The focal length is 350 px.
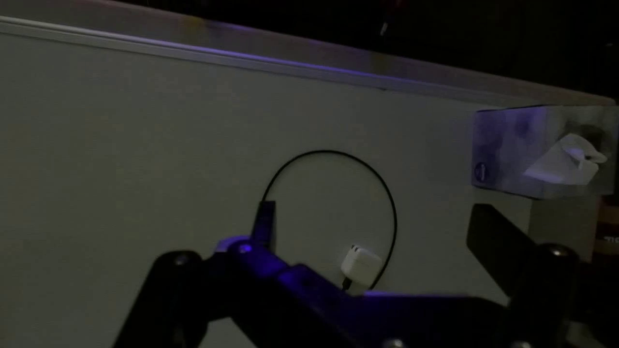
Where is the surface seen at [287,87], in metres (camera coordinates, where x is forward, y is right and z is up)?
(0.481, -0.032, 0.120)

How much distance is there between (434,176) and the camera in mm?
554

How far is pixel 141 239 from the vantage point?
0.456 meters

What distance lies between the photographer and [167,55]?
44.0 centimetres

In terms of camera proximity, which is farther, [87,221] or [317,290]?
[87,221]

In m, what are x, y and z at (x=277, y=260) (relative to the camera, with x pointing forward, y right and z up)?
(0.109, -0.010, -0.026)

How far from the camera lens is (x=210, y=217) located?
0.475 meters

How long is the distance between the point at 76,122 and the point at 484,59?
2.147 feet

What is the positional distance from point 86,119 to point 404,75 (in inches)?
16.79

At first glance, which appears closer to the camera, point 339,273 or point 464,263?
point 339,273

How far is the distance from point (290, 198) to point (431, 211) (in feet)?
0.745

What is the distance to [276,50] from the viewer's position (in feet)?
1.555

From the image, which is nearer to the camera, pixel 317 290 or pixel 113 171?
pixel 317 290

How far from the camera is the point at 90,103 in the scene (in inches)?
16.78

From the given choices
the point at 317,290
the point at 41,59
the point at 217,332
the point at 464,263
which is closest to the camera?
the point at 317,290

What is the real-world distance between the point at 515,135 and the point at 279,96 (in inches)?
12.64

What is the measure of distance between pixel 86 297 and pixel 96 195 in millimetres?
131

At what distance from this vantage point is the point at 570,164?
16.44 inches

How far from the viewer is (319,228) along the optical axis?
51.5 centimetres

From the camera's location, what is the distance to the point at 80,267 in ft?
1.448

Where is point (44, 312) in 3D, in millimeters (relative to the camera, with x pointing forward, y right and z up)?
(436, -326, -168)

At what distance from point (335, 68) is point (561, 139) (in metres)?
0.296

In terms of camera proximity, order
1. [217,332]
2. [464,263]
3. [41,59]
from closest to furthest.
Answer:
[41,59] → [217,332] → [464,263]
